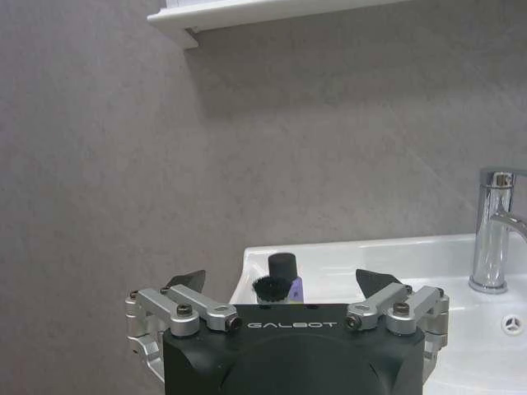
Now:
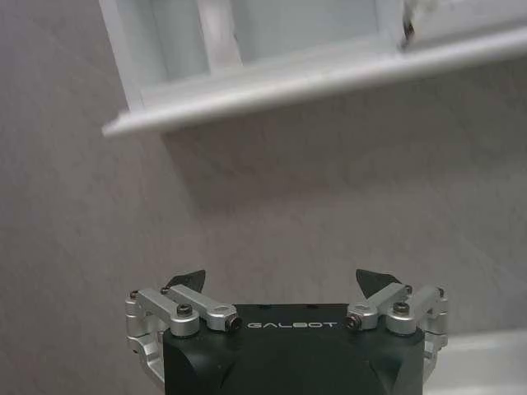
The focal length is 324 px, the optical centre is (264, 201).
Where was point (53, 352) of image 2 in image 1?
[61, 239]
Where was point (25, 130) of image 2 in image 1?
[71, 37]
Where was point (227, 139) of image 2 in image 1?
[235, 58]
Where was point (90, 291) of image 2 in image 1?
[103, 183]
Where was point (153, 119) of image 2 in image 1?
[186, 12]
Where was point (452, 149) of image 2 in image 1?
[408, 80]
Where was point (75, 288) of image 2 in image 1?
[91, 179]
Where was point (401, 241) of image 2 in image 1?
[365, 154]
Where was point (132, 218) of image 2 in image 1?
[150, 119]
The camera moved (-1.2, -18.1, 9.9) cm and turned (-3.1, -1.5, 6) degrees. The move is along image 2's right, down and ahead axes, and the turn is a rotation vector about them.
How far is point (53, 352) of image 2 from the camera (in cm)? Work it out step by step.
Same point in image 1: (61, 239)
Lens distortion: small
Corrected for the turn = (61, 239) rotated by (3.1, 1.5, -6) degrees = (78, 241)
Shift in y = 241 - 352 = -111 px
Pixels from centre = 241 - 201 = 40 px
Depth = (focal length * move down - pixels from centre * move ahead) / shift = (324 * (-18.1) - 40 * 9.9) / (-111) = (-5864.4 - 396) / (-111) = -6260.4 / (-111) = 56.4 cm
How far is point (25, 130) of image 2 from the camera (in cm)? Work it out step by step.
Same point in image 1: (71, 37)
Lens distortion: small
Corrected for the turn = (71, 37) rotated by (3.1, 1.5, -6) degrees = (60, 38)
Shift in y = 38 - 130 = -92 px
Pixels from centre = 38 - 201 = -163 px
Depth = (focal length * move down - pixels from centre * move ahead) / shift = (324 * (-18.1) - (-163) * 9.9) / (-92) = (-5864.4 - (-1613.7)) / (-92) = -4250.7 / (-92) = 46.2 cm
